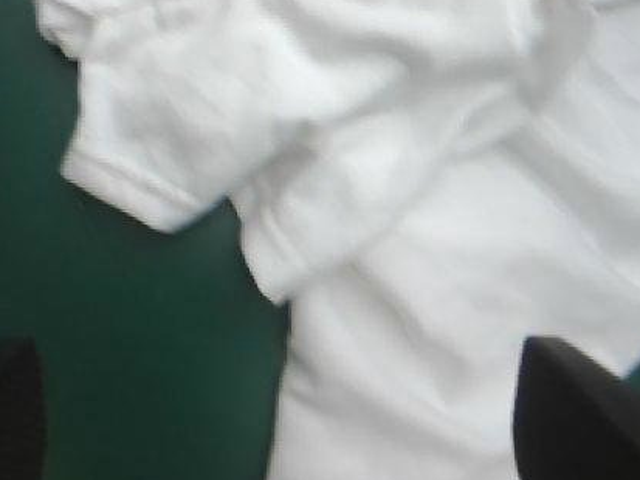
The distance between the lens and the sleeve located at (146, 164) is 29.3 centimeters.
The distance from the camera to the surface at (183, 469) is 31.6 centimeters.
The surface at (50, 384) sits 30.7 centimeters from the camera.
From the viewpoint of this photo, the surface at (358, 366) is 31.8 centimeters away.
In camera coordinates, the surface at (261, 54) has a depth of 31.3 centimeters.
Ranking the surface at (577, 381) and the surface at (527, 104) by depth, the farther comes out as the surface at (527, 104).
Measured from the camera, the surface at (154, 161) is 29.5 centimeters away.
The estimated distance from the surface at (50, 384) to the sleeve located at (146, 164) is 9.7 centimeters.
